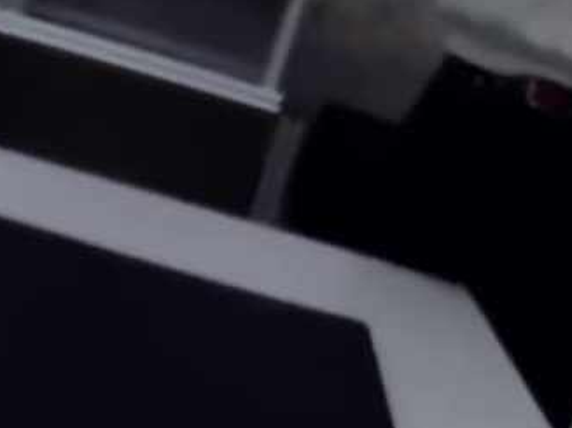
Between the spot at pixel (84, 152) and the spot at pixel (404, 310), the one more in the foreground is the spot at pixel (404, 310).
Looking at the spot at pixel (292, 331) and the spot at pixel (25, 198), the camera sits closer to the spot at pixel (292, 331).
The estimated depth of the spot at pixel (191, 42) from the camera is 3.809 m.
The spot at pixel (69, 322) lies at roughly 0.721 m from the camera.
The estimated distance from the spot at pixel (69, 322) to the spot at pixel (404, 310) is 0.435 m.
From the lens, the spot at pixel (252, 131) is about 1.661 m away.
